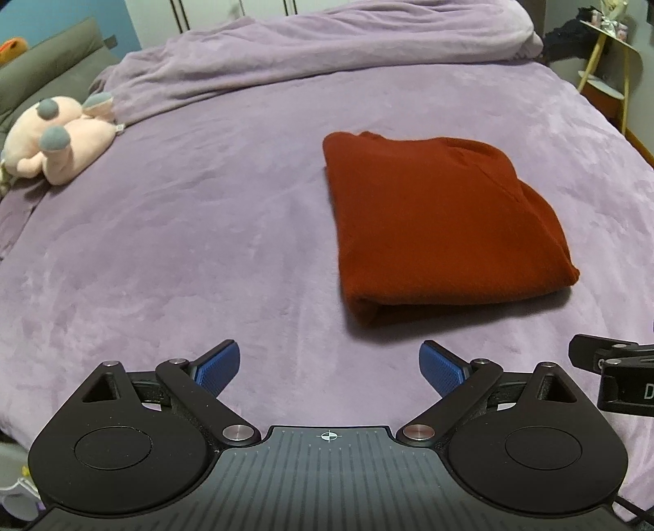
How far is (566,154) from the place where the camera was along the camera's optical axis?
36.4cm

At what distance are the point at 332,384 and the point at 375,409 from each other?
0.04m

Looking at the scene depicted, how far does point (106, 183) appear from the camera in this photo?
1.683ft

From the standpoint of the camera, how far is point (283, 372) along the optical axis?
24.1 centimetres

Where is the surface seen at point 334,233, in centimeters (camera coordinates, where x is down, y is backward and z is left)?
(-3.4, -32.6, -0.8)

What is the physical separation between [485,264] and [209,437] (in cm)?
23.6

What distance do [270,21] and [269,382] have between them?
105.8 centimetres

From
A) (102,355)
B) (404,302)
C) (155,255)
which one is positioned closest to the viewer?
(404,302)

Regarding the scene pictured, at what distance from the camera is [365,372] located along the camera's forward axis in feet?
0.76

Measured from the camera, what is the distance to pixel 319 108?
52.9 centimetres

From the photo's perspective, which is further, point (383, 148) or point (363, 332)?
point (383, 148)

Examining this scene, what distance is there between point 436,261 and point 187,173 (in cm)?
42.0

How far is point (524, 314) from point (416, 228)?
0.13 m

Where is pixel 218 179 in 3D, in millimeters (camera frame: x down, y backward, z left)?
(-130, -430, 164)

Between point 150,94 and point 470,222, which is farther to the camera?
point 150,94

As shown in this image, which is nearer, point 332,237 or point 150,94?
point 332,237

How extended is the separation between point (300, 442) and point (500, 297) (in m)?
0.22

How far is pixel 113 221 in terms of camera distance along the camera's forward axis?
0.42m

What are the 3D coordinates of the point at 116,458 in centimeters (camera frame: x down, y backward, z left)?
(4.1, -4.3, 4.5)

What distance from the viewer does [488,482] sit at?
1.62 inches

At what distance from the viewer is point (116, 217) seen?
42.2 cm

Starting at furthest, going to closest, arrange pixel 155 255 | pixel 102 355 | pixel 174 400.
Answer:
pixel 155 255
pixel 102 355
pixel 174 400

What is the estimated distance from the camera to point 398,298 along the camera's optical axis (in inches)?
8.81
